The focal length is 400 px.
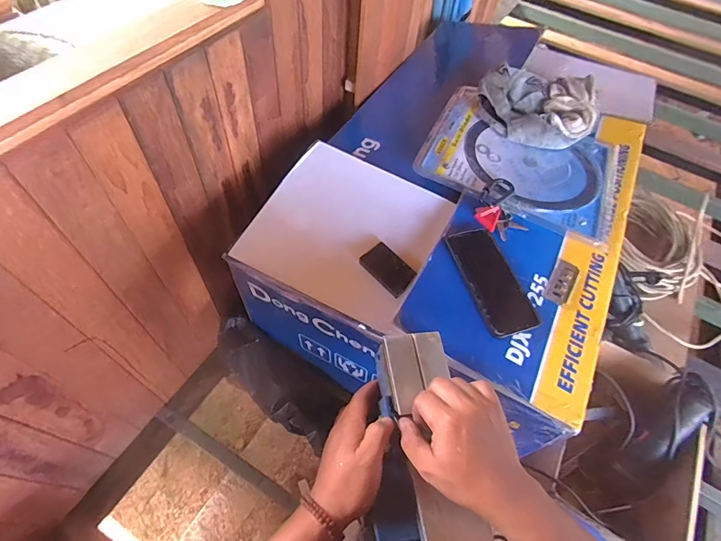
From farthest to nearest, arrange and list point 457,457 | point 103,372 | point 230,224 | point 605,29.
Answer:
point 605,29 → point 230,224 → point 103,372 → point 457,457

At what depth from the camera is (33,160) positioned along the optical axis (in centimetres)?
40.5

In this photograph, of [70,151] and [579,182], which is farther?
[579,182]

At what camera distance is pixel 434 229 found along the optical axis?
2.032ft

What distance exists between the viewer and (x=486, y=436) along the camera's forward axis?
368mm

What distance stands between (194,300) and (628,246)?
110.0 centimetres

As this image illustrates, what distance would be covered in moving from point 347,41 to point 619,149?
1.871 ft

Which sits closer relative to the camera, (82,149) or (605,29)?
(82,149)

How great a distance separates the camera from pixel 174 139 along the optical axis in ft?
1.79

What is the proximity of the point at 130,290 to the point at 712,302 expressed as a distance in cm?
147.4

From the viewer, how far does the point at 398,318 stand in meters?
0.52

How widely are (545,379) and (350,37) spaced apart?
70.5cm

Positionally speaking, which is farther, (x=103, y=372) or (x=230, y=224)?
(x=230, y=224)

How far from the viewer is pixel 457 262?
0.57m

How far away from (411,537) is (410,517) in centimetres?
1.6

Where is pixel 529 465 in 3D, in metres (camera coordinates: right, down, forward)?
(0.297, 0.342, 0.708)

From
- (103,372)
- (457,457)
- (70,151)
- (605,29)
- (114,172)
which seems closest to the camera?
(457,457)

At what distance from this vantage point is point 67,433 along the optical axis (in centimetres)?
64.6

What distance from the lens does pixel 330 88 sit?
2.724 ft

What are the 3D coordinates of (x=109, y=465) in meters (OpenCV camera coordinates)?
(-0.500, 0.389, 0.801)

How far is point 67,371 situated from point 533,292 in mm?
682

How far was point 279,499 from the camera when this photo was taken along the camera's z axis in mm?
811

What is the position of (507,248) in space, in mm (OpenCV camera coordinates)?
(223, -34, 610)
